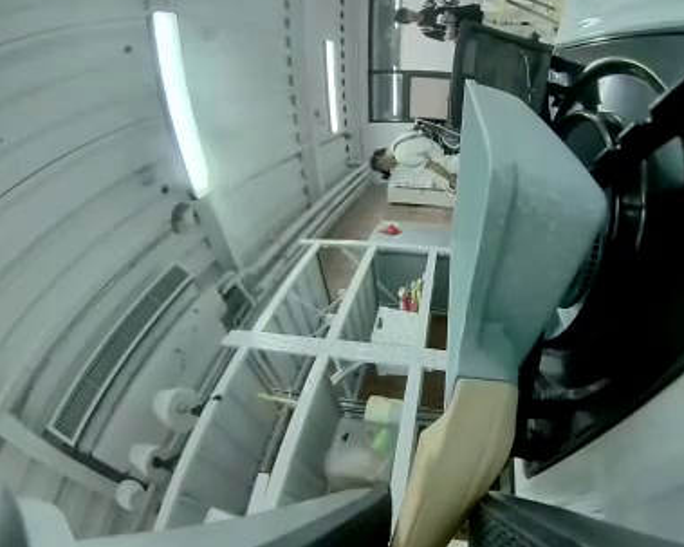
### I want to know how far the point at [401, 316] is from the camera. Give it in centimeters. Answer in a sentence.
Seen from the camera, the point at [401, 316] lies at a depth of 135.9 centimeters.

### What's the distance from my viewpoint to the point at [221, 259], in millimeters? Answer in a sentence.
From the lens, the point at [221, 259] is about 2468 millimeters away.

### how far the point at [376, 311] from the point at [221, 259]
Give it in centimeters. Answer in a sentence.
The segment joining the point at [376, 311] and the point at [221, 259] has a length of 141.2 centimeters.

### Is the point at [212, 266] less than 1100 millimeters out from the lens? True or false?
False.

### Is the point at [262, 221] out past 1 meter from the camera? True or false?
True.

